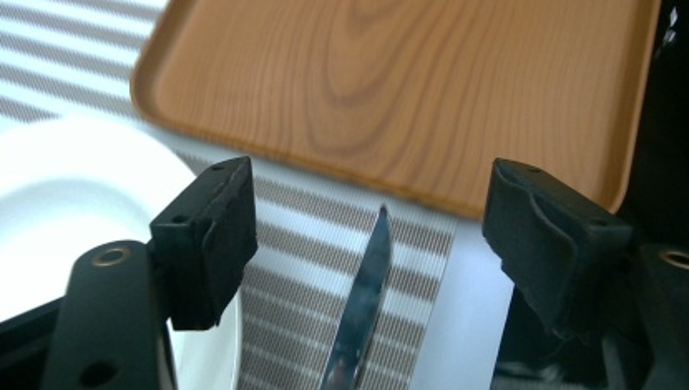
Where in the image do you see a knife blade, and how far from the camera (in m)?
[364,302], 0.167 m

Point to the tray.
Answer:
[409, 88]

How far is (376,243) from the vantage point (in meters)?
0.174

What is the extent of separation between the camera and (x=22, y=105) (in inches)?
9.12

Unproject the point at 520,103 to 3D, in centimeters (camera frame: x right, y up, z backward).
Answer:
(9.1, 4.7, -18.5)

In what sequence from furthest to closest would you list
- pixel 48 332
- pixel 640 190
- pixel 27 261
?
pixel 27 261
pixel 640 190
pixel 48 332

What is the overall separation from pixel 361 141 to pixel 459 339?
0.349ft

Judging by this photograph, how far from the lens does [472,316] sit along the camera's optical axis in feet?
0.533

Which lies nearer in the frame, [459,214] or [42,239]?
[459,214]

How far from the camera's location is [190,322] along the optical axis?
7.6 cm

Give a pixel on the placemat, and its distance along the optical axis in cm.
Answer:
(309, 271), 17.9 cm

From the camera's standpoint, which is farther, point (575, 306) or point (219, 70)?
point (219, 70)

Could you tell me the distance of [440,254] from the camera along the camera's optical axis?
172 mm

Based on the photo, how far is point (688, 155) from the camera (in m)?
0.174

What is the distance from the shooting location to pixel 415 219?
0.584 feet

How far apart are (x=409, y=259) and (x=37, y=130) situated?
201 millimetres

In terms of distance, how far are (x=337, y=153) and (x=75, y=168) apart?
134 millimetres

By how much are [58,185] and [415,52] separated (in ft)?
0.669

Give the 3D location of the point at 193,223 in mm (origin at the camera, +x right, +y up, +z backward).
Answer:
(-30, -6, -71)

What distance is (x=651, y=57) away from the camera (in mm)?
187
